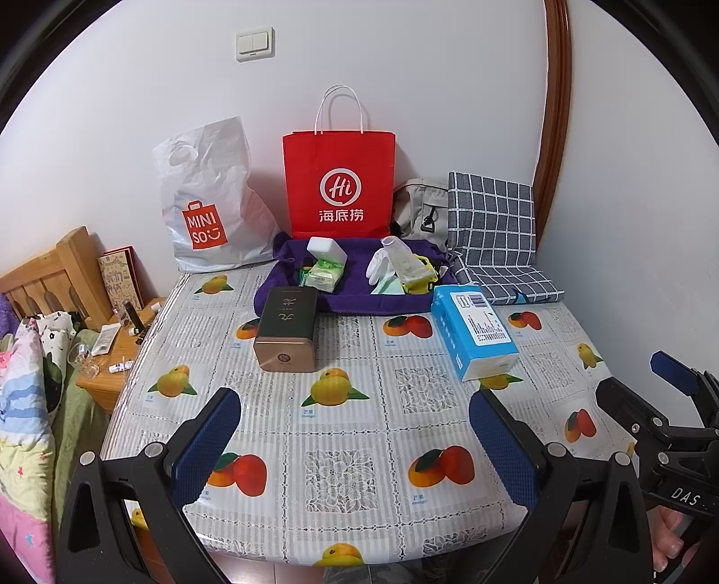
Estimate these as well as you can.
Of point (212, 351) and point (486, 281), the more remote from the camera is point (486, 281).
Straight-line distance, point (439, 473) to point (496, 522): 101 millimeters.
The extra depth of point (496, 522) over point (480, 408) is 121 millimeters.
The distance between the lens and point (578, 378) is 364 millimeters.
The distance between the lens and point (439, 473) is 275 millimeters.
Measured from the camera, point (379, 144) is 484 millimeters away.
Going straight from point (578, 378) to point (212, 351) covers 633 millimeters.
